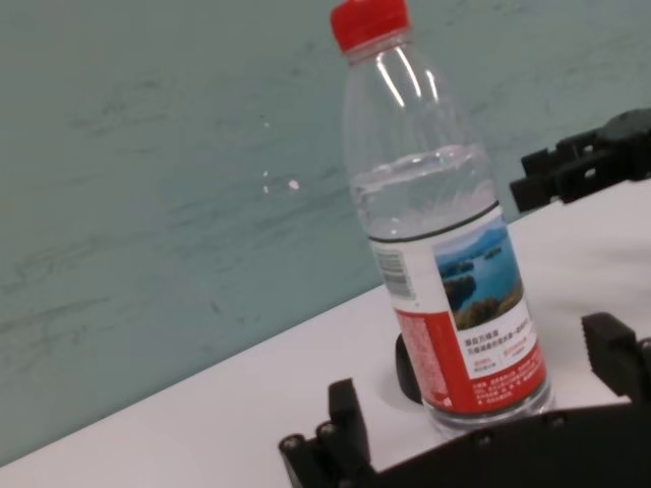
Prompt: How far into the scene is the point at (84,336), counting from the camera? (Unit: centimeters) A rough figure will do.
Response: 50

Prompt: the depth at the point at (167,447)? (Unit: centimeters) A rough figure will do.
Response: 43

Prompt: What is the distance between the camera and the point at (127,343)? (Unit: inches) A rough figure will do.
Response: 20

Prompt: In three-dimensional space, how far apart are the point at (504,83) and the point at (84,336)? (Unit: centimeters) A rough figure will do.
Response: 46

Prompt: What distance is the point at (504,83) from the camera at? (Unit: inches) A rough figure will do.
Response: 25

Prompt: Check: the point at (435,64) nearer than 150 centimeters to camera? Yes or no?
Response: Yes

